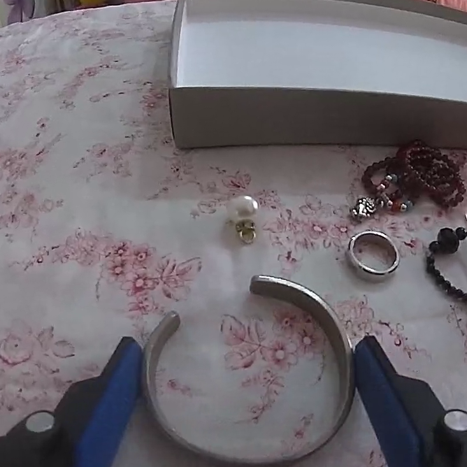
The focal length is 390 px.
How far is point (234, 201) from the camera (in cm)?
15.5
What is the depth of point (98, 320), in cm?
12.9
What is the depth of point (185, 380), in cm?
11.9
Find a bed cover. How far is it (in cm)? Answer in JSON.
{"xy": [4, 210], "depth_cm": 15.9}
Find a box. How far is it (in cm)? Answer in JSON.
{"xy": [270, 64], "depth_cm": 24.4}
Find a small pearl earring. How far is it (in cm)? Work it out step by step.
Pixel: (242, 210)
Edge pixels: (239, 238), (243, 196)
Size in the image = sqrt((243 - 239)^2 + (238 - 196)^2) = 42 px
Actual size ≈ 1.7 cm
Depth = focal length * actual size / size in the image = 390 * 1.7 / 42 = 15.8 cm
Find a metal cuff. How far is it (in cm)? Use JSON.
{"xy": [263, 285], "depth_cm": 13.9}
